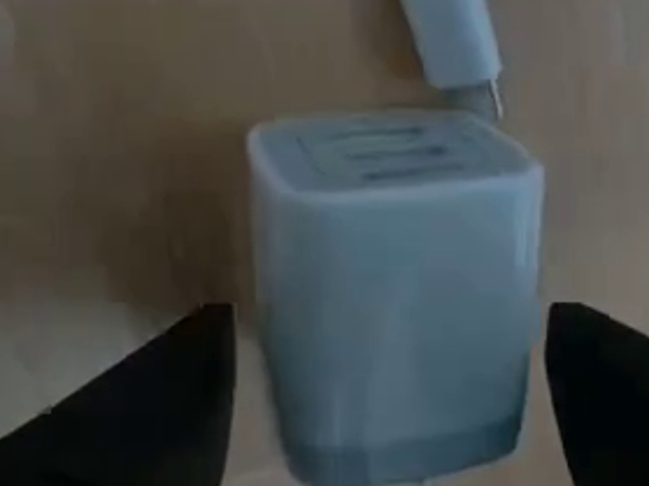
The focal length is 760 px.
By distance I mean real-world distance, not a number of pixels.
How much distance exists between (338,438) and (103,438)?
3.2cm

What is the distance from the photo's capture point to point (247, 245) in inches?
4.28

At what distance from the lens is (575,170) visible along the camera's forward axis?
11.5cm

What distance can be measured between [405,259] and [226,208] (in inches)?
1.26

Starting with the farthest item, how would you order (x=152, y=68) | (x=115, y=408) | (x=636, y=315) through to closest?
1. (x=636, y=315)
2. (x=152, y=68)
3. (x=115, y=408)

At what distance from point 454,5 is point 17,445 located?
0.07 metres

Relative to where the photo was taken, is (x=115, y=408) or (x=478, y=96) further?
(x=478, y=96)

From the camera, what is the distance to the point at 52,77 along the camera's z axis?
0.09m

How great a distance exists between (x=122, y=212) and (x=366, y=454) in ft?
0.15

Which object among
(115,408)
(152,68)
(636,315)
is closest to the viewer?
(115,408)

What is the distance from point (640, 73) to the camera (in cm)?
11.1

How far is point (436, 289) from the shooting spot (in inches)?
3.38

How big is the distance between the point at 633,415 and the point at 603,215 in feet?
0.15

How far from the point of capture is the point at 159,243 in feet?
0.34

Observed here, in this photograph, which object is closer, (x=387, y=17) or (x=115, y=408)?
(x=115, y=408)

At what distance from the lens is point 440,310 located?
3.41 inches

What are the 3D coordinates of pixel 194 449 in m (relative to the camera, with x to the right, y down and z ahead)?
(-0.014, 0.022, 0.082)

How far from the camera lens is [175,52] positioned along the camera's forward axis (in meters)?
0.09

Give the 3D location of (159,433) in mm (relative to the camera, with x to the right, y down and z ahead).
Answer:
(-15, 18, 71)

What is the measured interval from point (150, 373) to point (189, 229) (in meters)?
0.03

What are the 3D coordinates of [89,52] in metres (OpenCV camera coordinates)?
(-0.029, -0.024, 0.092)

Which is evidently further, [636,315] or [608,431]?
[636,315]

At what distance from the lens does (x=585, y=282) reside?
12.3 centimetres
